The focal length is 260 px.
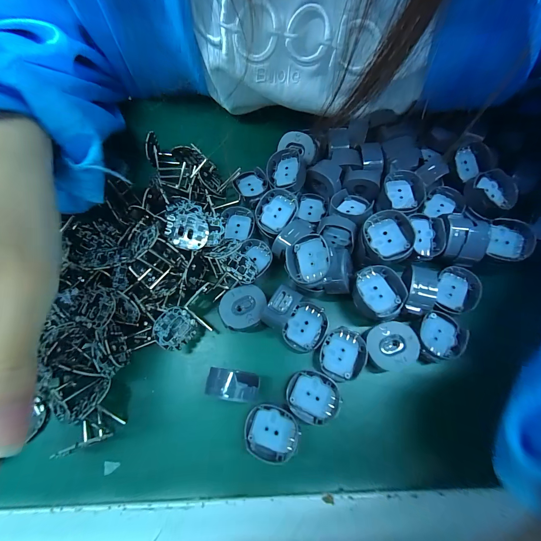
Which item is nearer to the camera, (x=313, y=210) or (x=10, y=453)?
(x=10, y=453)

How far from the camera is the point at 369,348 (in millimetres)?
145

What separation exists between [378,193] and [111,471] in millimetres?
226

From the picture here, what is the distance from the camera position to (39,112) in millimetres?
122

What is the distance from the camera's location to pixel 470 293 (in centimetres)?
15.9

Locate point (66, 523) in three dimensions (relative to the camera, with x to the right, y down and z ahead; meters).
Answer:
(-0.102, 0.126, 0.132)

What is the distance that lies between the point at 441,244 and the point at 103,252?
20.1 centimetres

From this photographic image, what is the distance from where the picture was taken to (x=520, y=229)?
0.157 meters

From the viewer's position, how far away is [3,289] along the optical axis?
9.2 centimetres

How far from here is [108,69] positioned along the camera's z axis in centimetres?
21.2

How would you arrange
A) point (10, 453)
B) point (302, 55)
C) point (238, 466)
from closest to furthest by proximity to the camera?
1. point (10, 453)
2. point (238, 466)
3. point (302, 55)

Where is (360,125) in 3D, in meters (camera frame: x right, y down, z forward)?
(0.064, -0.103, 0.187)

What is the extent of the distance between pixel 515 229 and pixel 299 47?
0.571 ft

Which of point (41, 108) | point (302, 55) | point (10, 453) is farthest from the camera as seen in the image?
point (302, 55)

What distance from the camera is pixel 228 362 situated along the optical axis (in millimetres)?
170

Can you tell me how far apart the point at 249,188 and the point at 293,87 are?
0.246 feet

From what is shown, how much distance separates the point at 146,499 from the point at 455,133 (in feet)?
0.976

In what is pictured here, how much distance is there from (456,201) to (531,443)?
0.477ft

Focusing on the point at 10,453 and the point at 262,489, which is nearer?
the point at 10,453

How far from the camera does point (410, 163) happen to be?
17.8cm

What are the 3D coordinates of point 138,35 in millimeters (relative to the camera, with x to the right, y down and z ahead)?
(-90, -160, 179)

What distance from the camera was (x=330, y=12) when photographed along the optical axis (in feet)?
0.483

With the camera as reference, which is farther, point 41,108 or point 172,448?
point 172,448
